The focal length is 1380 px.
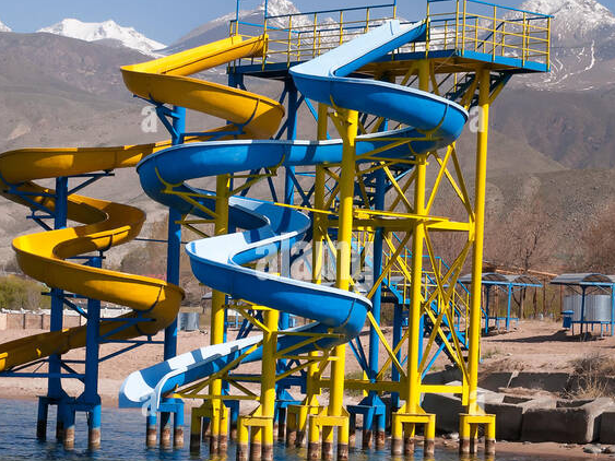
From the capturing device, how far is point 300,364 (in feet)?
108

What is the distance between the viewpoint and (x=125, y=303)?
101 feet

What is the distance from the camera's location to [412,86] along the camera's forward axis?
105ft

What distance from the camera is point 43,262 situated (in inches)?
1216

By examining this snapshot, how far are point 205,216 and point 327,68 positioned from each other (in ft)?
16.4

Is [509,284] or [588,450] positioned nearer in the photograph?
[588,450]

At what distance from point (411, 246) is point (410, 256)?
0.80m

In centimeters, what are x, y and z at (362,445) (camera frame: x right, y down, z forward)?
(137, 538, 3448)

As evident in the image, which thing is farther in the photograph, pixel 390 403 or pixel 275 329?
pixel 390 403

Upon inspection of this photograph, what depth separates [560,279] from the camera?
54.1 metres

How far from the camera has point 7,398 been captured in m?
52.4

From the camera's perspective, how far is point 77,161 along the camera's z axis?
32529 mm

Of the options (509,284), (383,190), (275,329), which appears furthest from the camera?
(509,284)

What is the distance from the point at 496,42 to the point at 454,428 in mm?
11025

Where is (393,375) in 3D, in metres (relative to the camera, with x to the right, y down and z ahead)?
(2.40, 4.02, 38.32)

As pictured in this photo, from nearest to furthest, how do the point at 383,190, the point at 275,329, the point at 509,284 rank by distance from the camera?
the point at 275,329 → the point at 383,190 → the point at 509,284

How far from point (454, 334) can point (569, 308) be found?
2114cm

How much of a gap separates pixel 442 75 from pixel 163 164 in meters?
9.35

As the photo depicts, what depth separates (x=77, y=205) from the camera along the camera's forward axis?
36.2 metres

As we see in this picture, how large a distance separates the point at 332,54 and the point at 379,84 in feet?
8.75

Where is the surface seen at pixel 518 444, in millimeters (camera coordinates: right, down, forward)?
(5608, 5673, 36508)

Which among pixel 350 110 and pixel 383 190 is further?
pixel 383 190

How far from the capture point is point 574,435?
3589 centimetres
